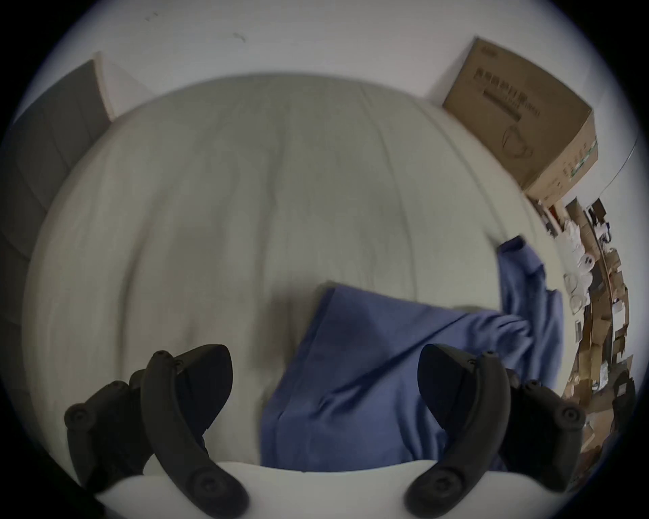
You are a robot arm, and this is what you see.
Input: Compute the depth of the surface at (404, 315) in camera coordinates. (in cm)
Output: approximately 13.8 centimeters
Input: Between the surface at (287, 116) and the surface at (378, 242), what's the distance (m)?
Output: approximately 0.256 meters
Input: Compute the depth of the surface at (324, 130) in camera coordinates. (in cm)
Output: approximately 24.0 centimeters
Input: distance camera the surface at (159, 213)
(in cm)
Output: approximately 14.1 centimeters
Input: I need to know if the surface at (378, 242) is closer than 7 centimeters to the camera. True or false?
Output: false
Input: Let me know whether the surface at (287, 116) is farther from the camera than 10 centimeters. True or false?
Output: true
